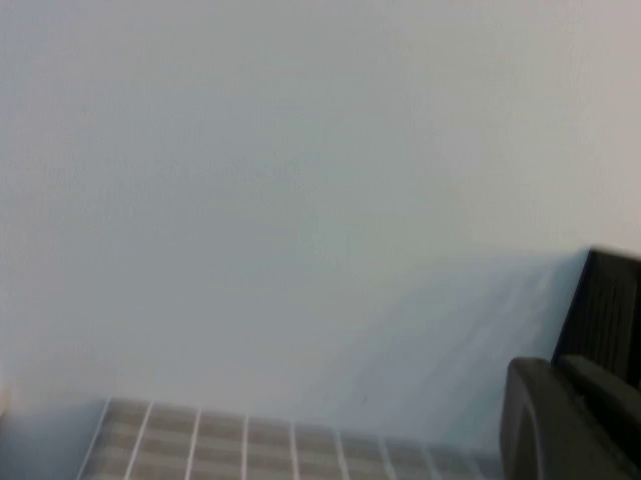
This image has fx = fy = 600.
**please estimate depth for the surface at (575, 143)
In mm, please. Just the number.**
622

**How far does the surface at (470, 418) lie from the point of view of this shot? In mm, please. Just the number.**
693

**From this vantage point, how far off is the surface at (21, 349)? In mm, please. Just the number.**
581

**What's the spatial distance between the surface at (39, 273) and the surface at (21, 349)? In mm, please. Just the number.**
80

